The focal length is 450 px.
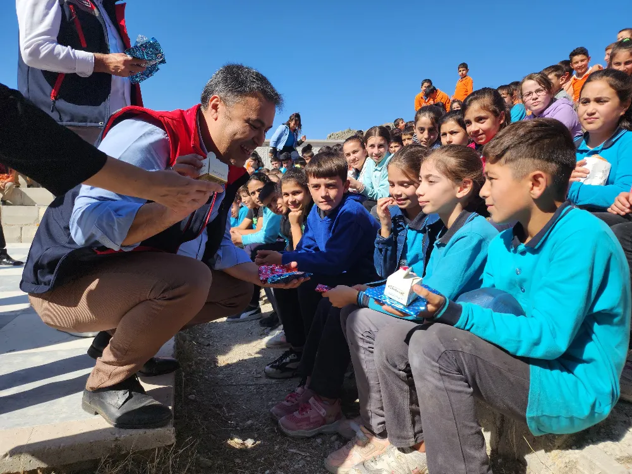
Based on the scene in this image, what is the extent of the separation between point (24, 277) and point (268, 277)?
1206 mm

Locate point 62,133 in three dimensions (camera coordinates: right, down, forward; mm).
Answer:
(-706, -288, 1253)

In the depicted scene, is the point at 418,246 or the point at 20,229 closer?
the point at 418,246

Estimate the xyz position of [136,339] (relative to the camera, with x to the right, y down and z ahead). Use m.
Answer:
(-0.78, 0.44, 1.94)

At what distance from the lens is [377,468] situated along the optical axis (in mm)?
2010

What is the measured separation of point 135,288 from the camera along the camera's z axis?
193cm

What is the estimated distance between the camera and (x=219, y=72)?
2.34m

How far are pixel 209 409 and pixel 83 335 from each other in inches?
45.0

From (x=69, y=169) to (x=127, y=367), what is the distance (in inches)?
41.9

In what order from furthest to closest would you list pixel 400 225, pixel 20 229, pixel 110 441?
pixel 20 229
pixel 400 225
pixel 110 441

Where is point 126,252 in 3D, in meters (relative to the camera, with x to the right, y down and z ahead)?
(-0.87, 0.07, 2.06)

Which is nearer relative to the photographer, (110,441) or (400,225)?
(110,441)

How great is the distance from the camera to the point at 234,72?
2301 mm

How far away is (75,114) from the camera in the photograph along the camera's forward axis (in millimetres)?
2531

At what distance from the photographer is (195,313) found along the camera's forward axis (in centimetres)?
213

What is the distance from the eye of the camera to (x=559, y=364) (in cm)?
161

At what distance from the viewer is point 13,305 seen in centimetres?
399

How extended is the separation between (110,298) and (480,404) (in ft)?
5.83

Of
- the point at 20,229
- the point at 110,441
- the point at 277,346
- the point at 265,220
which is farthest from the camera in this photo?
the point at 20,229

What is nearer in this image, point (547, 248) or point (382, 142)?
point (547, 248)

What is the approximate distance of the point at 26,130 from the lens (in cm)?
120

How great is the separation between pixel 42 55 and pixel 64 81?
0.54ft

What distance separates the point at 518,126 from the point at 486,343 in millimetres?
907
